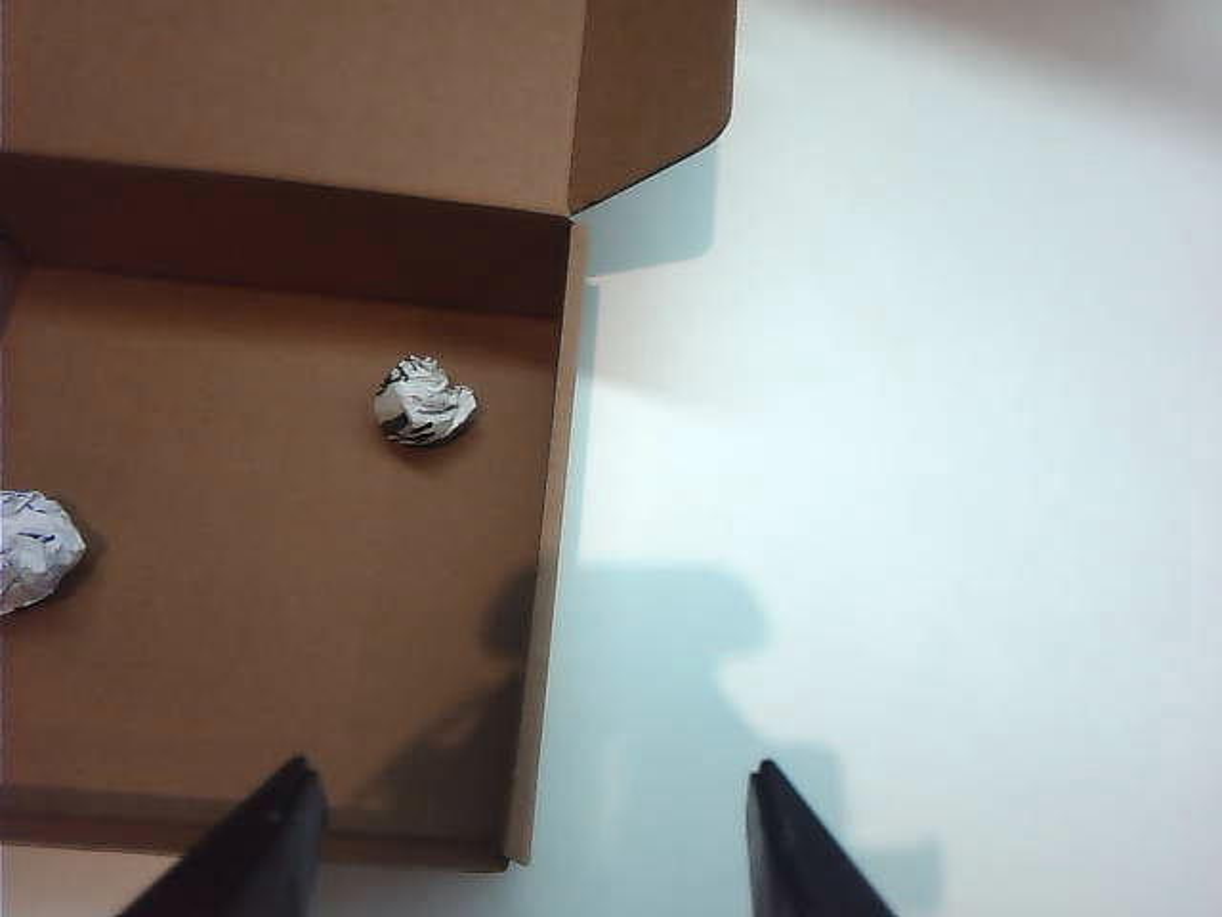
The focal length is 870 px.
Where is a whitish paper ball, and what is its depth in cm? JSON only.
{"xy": [44, 545], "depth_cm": 26.0}
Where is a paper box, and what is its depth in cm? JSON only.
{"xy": [270, 199], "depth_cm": 27.5}
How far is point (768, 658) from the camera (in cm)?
29.0
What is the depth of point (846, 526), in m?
0.31
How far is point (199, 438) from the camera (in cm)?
29.7
